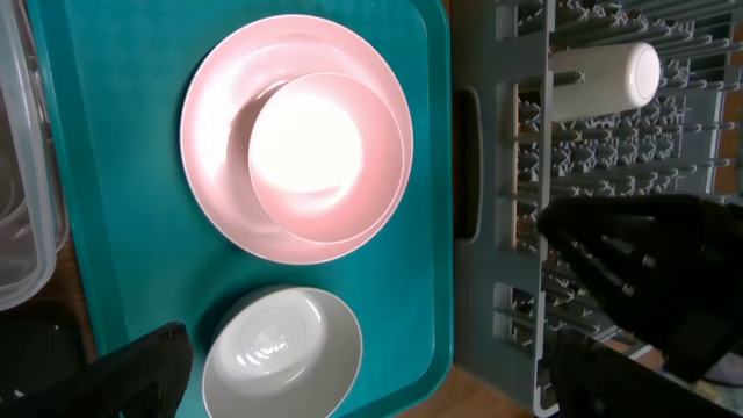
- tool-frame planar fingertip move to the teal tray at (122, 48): Left 6 inches and up 2 inches
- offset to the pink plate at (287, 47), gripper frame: Left 3 inches, up 2 inches and forward 9 inches
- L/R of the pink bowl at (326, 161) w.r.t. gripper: Left
